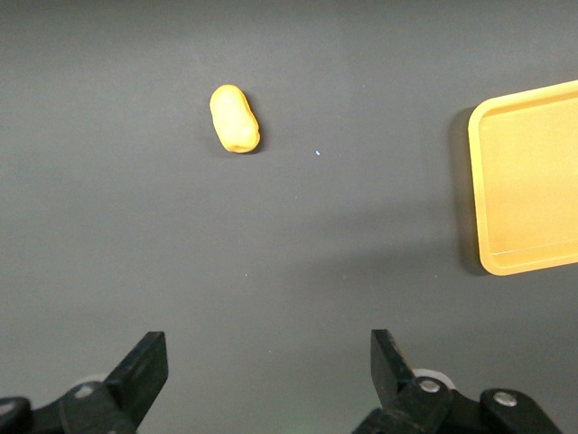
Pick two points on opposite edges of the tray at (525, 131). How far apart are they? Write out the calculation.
Physical size ≈ 25.8 cm
Edges: (523, 92), (523, 271)
Size in pixels = 271 - 92 = 179 px
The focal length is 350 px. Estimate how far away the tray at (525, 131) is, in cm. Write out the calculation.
Distance from the camera = focal length × physical size / size in pixels = 350 × 25.8 / 179 = 50.4 cm
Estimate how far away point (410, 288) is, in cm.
56.1
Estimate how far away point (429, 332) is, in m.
0.577
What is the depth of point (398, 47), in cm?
48.4
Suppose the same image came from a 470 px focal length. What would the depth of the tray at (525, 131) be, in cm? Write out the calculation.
Distance from the camera = focal length × physical size / size in pixels = 470 × 25.8 / 179 = 67.7 cm
